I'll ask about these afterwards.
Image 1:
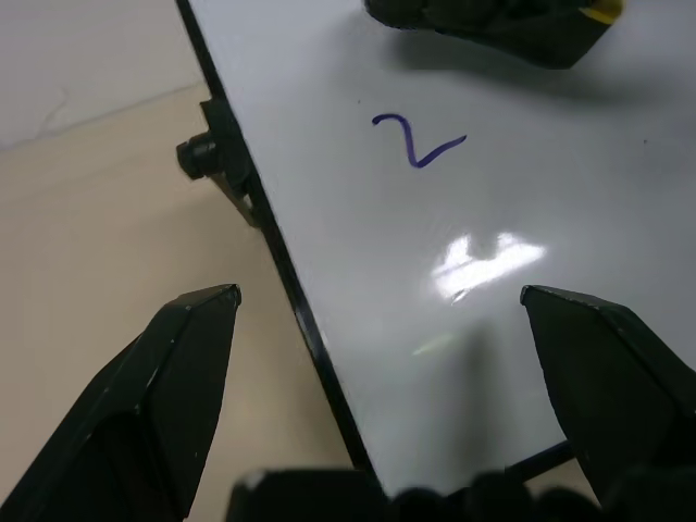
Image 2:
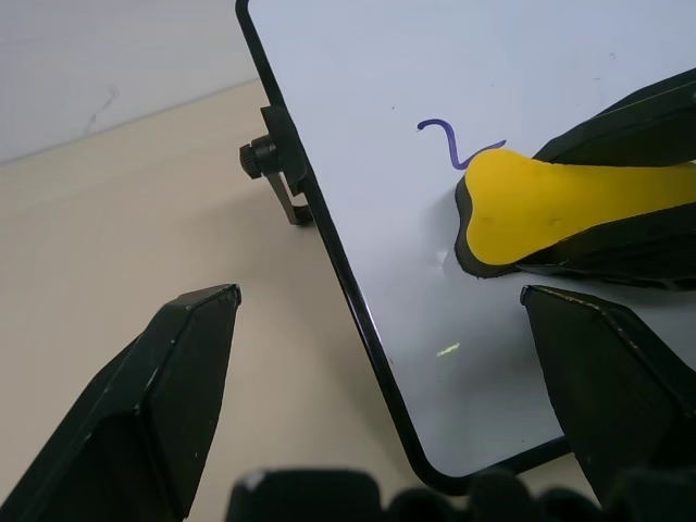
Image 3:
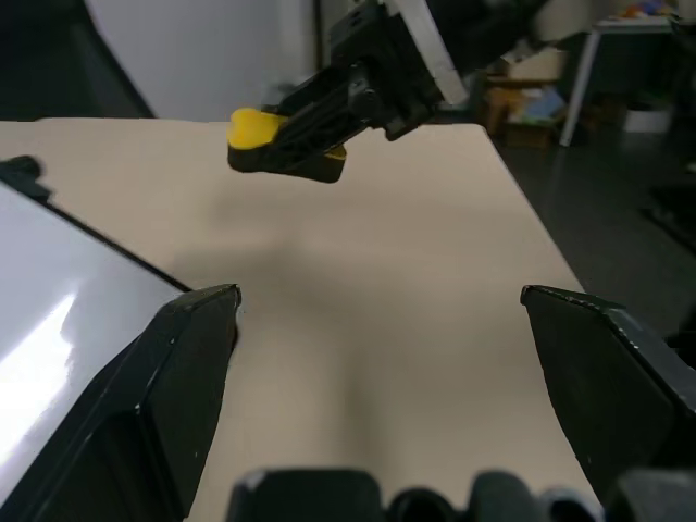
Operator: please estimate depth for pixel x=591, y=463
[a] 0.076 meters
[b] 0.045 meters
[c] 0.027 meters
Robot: [a]
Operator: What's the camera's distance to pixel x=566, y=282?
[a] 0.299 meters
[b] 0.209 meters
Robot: [a]
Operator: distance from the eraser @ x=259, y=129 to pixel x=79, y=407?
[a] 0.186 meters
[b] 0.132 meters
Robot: [a]
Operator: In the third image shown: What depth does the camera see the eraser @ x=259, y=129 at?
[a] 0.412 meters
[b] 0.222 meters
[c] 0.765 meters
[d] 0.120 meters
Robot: [b]
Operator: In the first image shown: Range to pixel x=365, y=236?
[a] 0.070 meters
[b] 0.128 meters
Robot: [b]
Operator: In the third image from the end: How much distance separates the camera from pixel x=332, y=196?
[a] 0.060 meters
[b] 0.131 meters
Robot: [b]
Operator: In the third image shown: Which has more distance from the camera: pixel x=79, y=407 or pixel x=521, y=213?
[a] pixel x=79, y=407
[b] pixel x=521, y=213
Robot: [b]
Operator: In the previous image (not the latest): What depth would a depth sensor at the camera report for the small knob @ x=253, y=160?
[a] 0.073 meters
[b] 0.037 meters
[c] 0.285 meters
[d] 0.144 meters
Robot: [d]
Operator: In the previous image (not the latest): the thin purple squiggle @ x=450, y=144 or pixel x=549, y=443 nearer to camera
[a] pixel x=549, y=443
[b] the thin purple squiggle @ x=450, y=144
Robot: [a]
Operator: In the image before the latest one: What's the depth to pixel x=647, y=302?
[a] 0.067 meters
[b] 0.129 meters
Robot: [b]
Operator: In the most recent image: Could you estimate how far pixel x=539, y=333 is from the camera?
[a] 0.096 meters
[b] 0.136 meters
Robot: [a]
